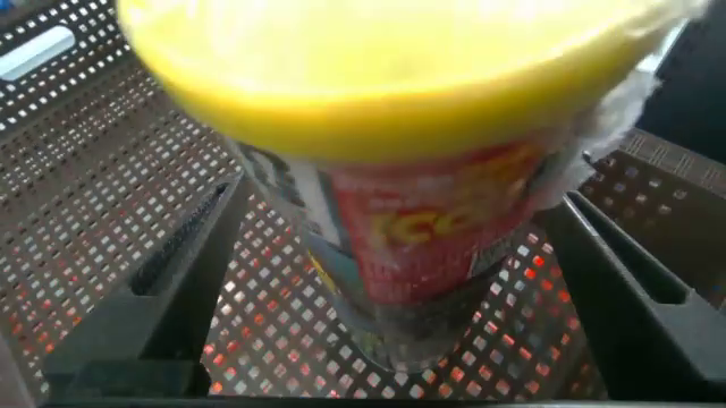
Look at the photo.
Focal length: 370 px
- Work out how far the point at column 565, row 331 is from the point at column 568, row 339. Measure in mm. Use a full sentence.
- The 3D distance between the point at column 565, row 331 and the point at column 568, row 339 comes to 4 millimetres.
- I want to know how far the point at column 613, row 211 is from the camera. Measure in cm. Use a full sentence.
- The camera is separated from the point at column 613, row 211 by 18.5 centimetres.
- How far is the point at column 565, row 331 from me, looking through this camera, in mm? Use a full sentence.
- From the lens, the point at column 565, row 331 is about 197 millimetres away.
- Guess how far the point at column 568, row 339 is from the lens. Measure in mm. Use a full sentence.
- Measured from the camera, the point at column 568, row 339 is 196 millimetres away.
